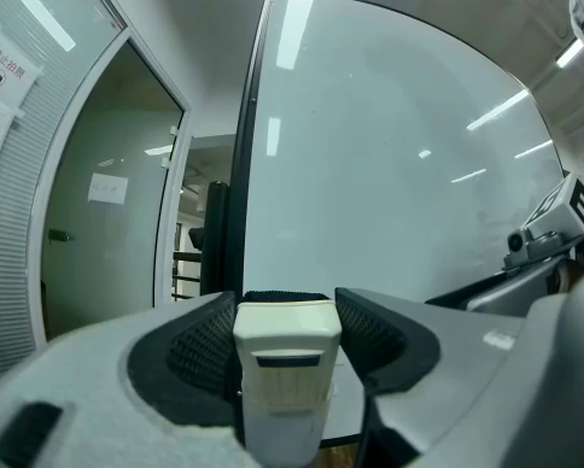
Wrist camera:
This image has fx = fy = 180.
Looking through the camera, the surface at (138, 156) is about 38.8 inches away.
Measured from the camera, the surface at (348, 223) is 7.4 inches away.
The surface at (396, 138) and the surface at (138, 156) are 60.6 inches apart.
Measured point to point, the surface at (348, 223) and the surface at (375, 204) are 1.6 inches apart.
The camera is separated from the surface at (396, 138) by 7.9 inches.
